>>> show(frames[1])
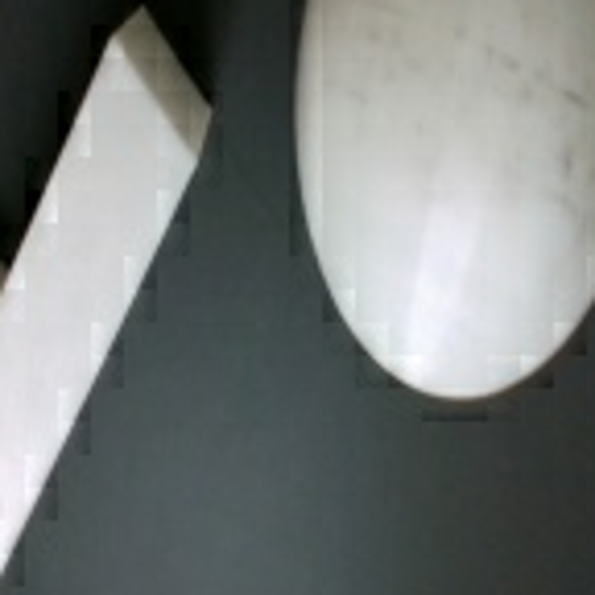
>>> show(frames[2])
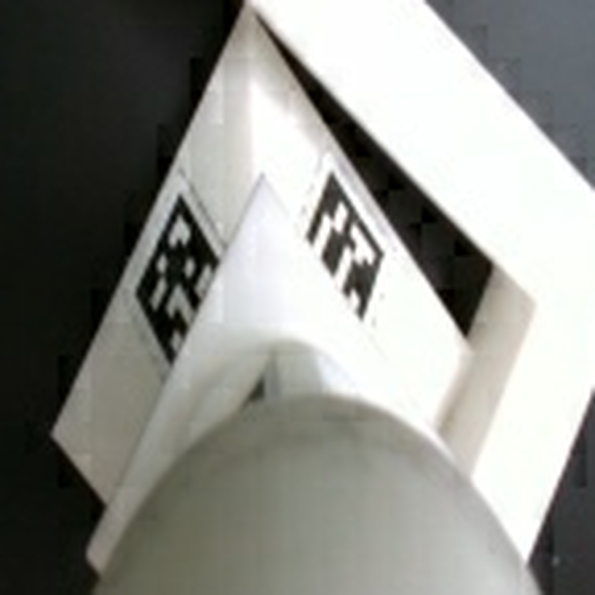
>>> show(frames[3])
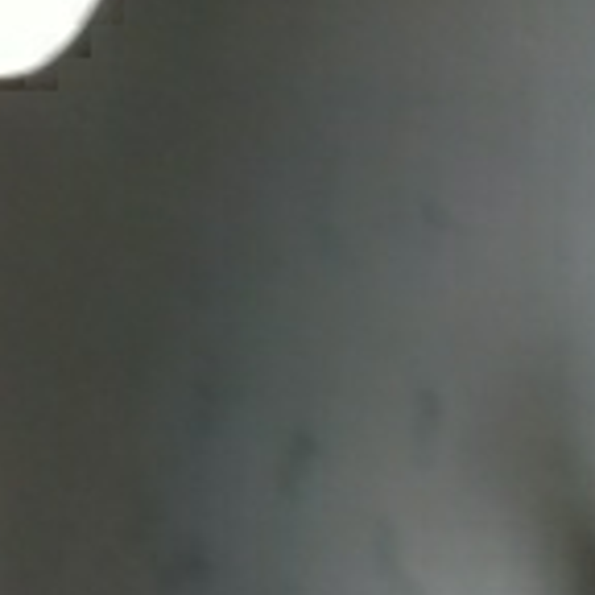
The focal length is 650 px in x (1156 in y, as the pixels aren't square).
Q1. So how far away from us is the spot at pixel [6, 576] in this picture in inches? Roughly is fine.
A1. 8

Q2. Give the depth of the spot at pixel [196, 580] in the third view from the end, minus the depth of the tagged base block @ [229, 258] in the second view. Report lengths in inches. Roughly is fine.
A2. 2

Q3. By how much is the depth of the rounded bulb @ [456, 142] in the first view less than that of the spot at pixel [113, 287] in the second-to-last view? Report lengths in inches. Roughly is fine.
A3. 4

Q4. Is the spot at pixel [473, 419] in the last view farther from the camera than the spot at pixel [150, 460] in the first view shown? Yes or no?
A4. yes

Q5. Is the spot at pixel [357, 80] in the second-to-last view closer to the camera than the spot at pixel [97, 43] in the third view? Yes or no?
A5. yes

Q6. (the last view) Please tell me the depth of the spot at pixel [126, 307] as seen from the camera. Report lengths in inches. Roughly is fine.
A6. 8

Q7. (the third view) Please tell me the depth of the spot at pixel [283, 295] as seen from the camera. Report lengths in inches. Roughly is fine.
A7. 8

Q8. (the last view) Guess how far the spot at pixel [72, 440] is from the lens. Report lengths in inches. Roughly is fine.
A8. 8

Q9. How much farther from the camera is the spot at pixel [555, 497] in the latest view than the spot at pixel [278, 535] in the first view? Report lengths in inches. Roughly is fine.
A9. 1

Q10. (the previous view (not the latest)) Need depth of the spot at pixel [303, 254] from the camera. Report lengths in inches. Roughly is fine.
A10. 5

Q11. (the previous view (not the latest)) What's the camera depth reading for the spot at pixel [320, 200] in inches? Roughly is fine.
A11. 7

